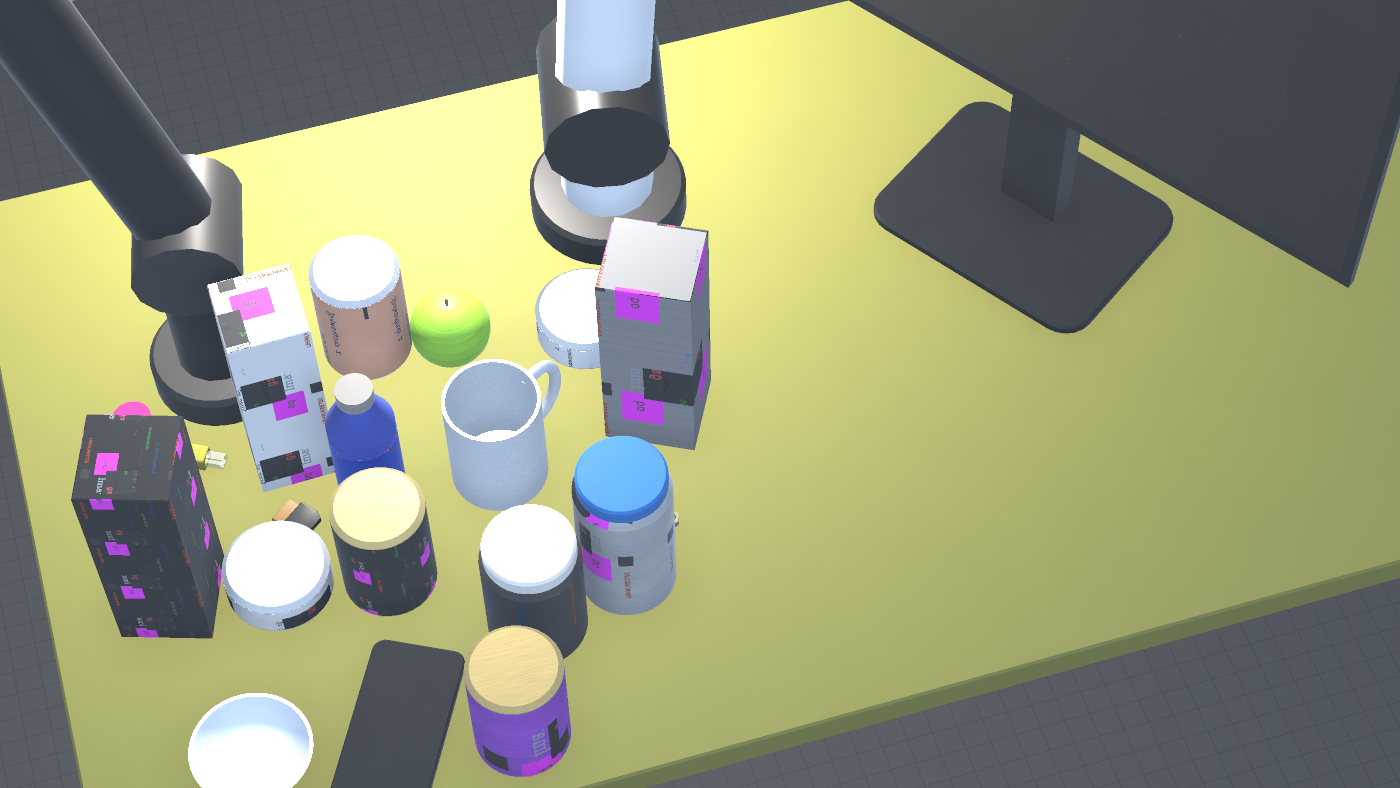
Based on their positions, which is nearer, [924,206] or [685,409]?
[685,409]

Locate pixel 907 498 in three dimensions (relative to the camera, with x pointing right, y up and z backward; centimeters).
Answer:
(16.8, -8.4, -227.7)

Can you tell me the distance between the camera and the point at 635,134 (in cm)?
228.6

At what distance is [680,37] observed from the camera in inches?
140.93

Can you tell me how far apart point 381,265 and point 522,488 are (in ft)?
0.703

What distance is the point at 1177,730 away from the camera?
301.7 centimetres

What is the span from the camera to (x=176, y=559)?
6.928ft

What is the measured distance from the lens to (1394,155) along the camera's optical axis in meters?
2.470

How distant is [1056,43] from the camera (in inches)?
87.90

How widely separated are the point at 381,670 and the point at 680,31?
61.85 inches

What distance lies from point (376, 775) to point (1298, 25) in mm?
881

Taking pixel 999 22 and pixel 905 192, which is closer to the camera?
pixel 999 22

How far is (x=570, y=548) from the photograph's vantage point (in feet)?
6.920

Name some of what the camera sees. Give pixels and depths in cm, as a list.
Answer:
- box (274,375): 216.6 cm

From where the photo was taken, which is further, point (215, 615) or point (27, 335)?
point (27, 335)

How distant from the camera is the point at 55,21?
1.960 meters

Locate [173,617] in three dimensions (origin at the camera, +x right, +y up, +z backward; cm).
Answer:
(-40.8, -17.3, -218.5)

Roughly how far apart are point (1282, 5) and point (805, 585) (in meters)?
0.583
